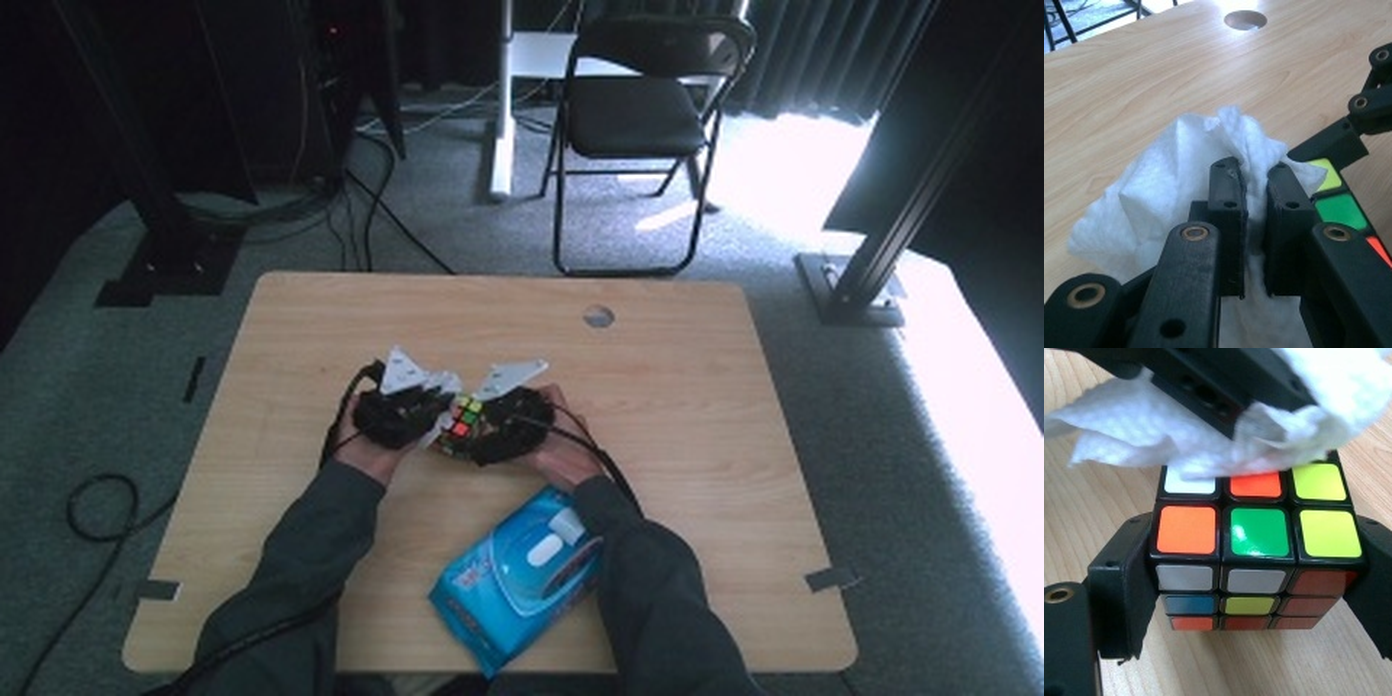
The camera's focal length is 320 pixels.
Input: Tell which is farther away: the spot at pixel (1282, 290) or the spot at pixel (1281, 125).
Output: The spot at pixel (1281, 125)
Input: I want to know how far the crumpled white tissue located at (1157, 189) is from the camera.
Output: 3.8 inches
Input: Let me know the depth of the spot at pixel (1386, 142).
Output: 9.6 inches
Input: how about the spot at pixel (1252, 222), is it farther than 8 inches from the camera
Output: No
Input: distance camera the spot at pixel (1176, 174)
Output: 3.7 inches
Input: Of the two, the spot at pixel (1183, 199) and the spot at pixel (1067, 299), which one is farther back?
Output: The spot at pixel (1183, 199)
Input: what's the real distance the crumpled white tissue located at (1157, 189) to the spot at pixel (1282, 290)
Output: 1.8 inches
